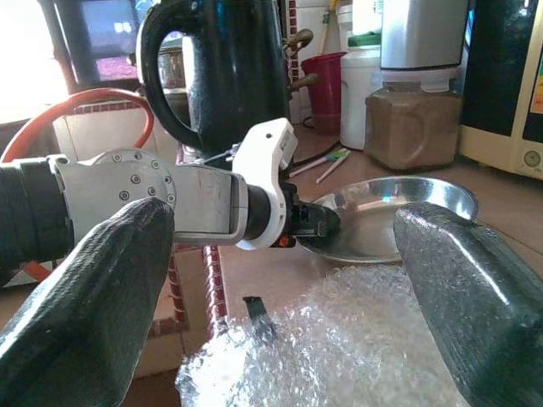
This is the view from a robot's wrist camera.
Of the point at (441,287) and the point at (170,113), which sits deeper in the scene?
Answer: point at (170,113)
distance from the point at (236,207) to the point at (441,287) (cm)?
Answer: 18.9
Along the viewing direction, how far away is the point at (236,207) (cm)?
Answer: 25.4
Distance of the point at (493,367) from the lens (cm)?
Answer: 6.2
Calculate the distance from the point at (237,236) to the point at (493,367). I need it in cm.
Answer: 20.5
